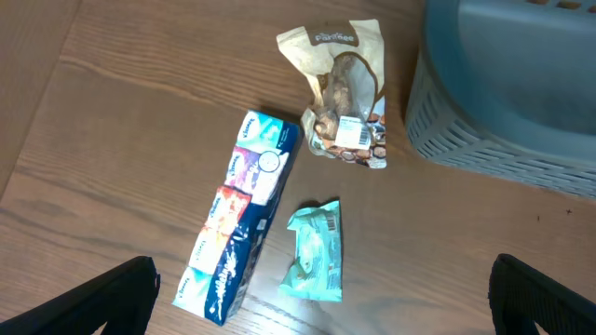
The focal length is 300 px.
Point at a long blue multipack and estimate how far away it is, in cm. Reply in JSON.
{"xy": [226, 250], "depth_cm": 36.8}
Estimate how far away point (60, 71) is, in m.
0.499
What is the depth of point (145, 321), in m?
0.086
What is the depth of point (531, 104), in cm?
38.5
